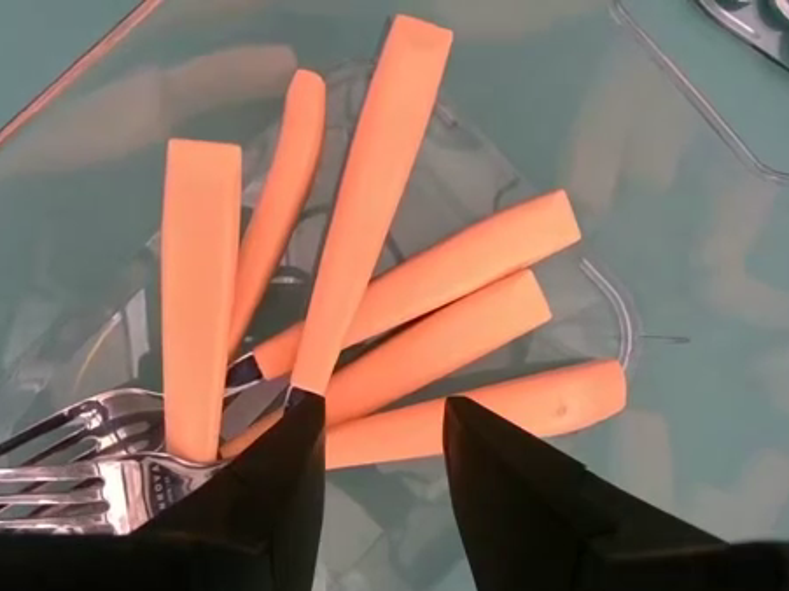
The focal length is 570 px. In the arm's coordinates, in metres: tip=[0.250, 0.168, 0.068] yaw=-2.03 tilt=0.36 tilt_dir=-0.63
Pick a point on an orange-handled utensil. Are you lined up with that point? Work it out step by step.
Orange-handled utensil: at (203, 163)
Spot straight below the gripper: (354, 389)
Gap right in the image ≈ -0.038 m
Gap up in the image ≈ 0.057 m
Image right, in the arm's axes = (cos(yaw), sin(yaw)) = (cos(-2.03), sin(-2.03)) = (-0.443, -0.896)
Image up, in the arm's axes = (-sin(yaw), cos(yaw)) = (0.896, -0.443)
Move = gap right × image right + gap up × image up = -0.038 × (-0.443, -0.896) + 0.057 × (0.896, -0.443) = (0.068, 0.009) m
Goal = tip + move = (0.250, 0.168) + (0.068, 0.009) = (0.318, 0.177) m
Length of the move = √(0.068² + 0.009²) = 0.069 m
Lined up (within 0.02 m)? 0.069 ≥ 0.02, so no
